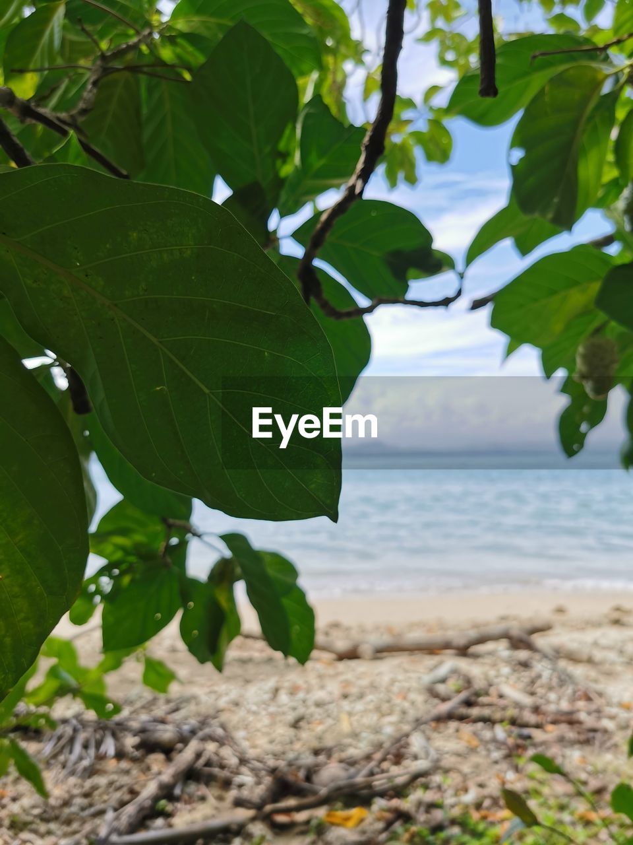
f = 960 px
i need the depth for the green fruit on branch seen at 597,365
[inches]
41.6
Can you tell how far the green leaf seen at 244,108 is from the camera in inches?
31.9
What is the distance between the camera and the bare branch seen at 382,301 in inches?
31.8
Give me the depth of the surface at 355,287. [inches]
37.0
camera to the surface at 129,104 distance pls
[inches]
36.5
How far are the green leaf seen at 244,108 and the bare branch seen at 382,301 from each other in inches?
7.8
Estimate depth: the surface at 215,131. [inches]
32.5
